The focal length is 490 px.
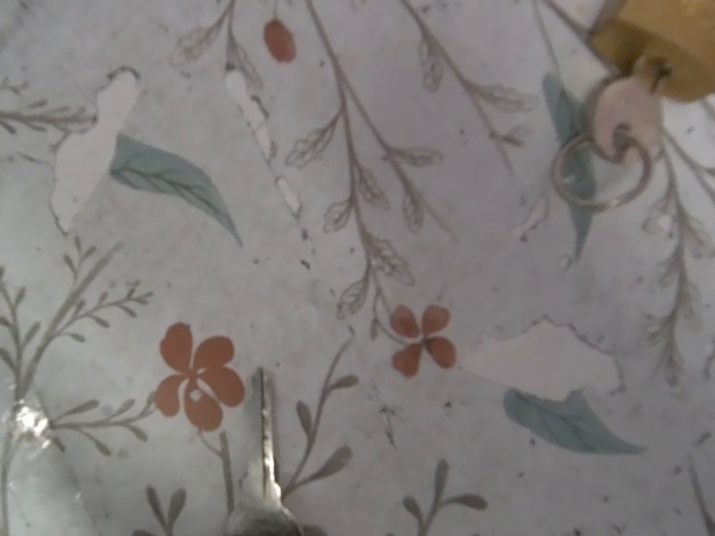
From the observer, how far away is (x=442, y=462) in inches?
4.04

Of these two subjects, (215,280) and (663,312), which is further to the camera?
(663,312)

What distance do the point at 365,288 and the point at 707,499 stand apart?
8.6 cm

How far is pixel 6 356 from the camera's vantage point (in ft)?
0.26

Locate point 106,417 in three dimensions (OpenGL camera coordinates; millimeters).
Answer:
(-49, -27, -85)

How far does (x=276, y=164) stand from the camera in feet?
0.32

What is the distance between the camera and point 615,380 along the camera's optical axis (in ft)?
0.37

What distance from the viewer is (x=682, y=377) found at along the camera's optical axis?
11.8 cm

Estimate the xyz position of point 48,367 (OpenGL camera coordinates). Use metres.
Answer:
(-0.060, -0.018, -0.083)

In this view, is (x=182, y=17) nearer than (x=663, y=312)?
Yes

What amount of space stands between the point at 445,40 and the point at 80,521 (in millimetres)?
116

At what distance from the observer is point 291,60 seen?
0.326 feet

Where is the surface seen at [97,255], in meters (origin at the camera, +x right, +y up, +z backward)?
(-0.051, 0.003, -0.087)

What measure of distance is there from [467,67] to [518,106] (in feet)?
0.04

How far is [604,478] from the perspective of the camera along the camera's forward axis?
0.367ft

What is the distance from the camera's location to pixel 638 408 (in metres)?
0.12

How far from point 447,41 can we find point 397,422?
0.07 meters

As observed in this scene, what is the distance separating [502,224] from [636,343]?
3.8cm

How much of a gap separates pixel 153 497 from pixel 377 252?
64 millimetres

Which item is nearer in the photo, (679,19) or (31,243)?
(31,243)

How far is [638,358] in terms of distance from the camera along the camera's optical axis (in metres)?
0.12
